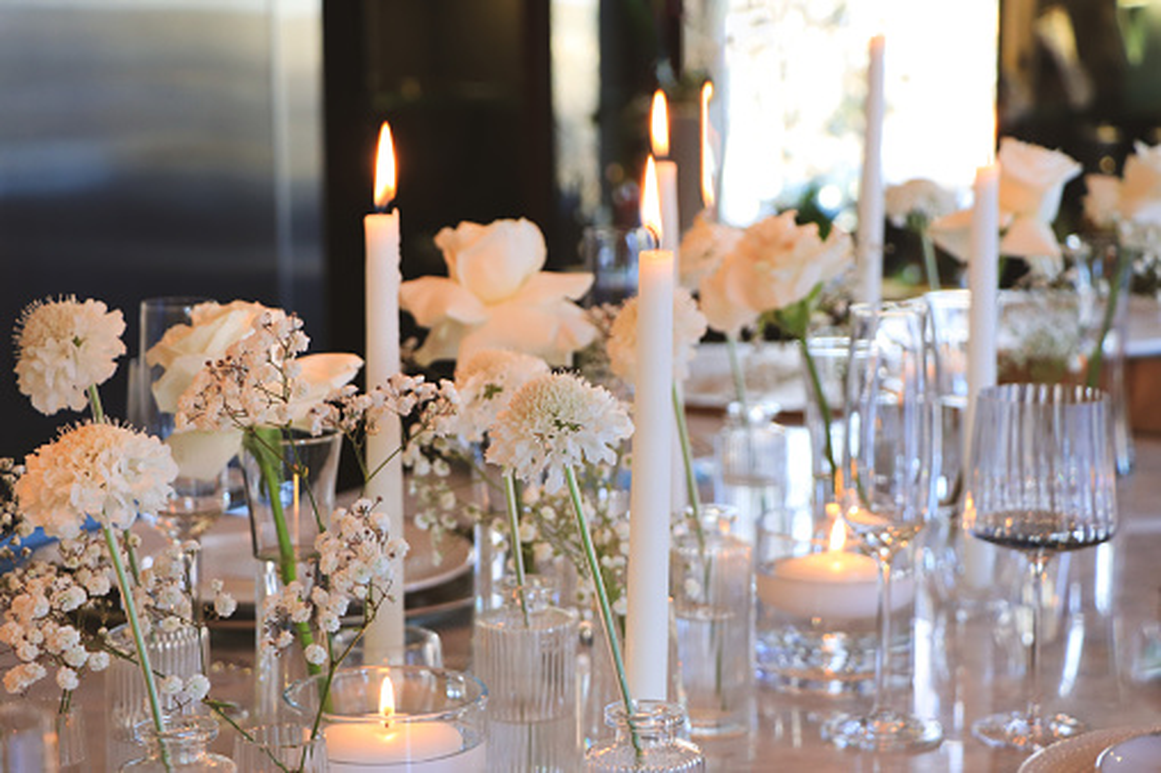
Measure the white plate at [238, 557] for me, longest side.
~27 centimetres.
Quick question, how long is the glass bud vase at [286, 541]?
~14 centimetres.
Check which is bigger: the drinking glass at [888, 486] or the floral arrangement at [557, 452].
The drinking glass.
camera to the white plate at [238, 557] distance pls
~148 centimetres.
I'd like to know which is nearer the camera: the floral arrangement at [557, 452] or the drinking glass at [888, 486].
The floral arrangement.
